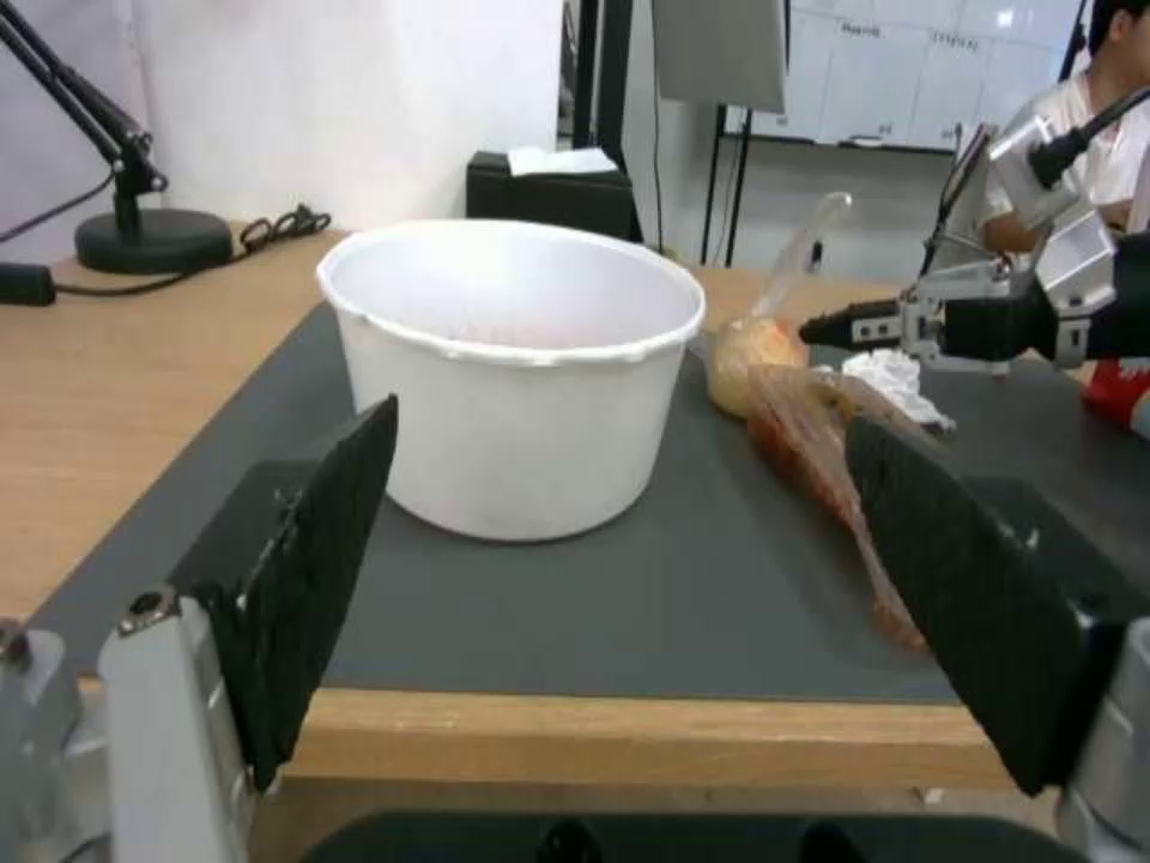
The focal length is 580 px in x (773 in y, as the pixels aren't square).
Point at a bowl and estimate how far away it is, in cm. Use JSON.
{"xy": [515, 372], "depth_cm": 27.0}
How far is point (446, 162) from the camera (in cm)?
85.4
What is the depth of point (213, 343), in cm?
48.4
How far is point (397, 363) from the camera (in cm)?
27.6
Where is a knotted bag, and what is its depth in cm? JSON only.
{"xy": [749, 360], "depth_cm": 44.7}
